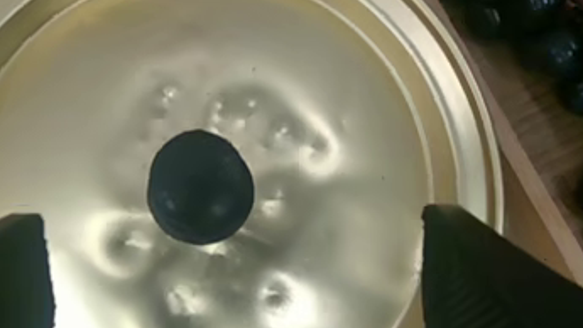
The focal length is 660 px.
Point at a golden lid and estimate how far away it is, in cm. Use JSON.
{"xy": [318, 66], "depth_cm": 19.8}
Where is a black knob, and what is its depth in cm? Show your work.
Position in the image: (201, 186)
Endpoints: (173, 137), (223, 239)
Size in the image = √((223 − 173)² + (239 − 137)²) = 114 px
Actual size ≈ 2.8 cm
Distance = focal length × actual size ÷ size in the image = 660 × 2.8 ÷ 114 = 16.2 cm
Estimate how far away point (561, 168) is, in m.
0.267
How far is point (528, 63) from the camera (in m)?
0.251
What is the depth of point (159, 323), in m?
0.174
